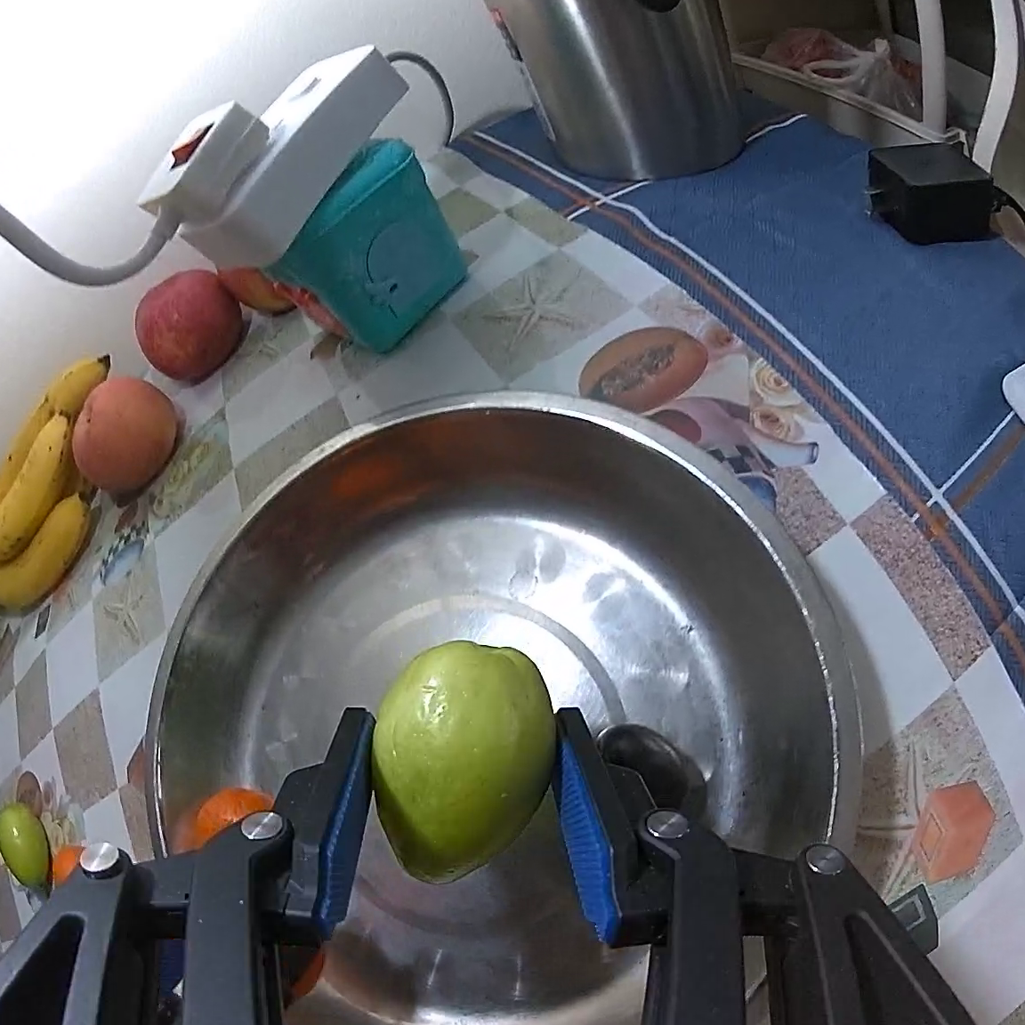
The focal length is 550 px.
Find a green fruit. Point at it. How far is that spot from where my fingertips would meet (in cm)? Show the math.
Where the fingertips would meet: pixel (460, 733), depth ≈ 12.9 cm
Green fruit: pixel (461, 756), depth ≈ 9.8 cm
Forward = object depth - fingertip depth = 9.8 - 12.9 = -3.1 cm
Right of the fingertips ≈ 0.0 cm
Down from the fingertips ≈ -0.4 cm
Distance = √(forward² + right² + down²) = √((-3.1)² + 0.0² + (-0.4)²) = 3.1 cm
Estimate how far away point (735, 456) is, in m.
0.163
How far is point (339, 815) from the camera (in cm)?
8.5
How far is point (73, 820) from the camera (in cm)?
24.4
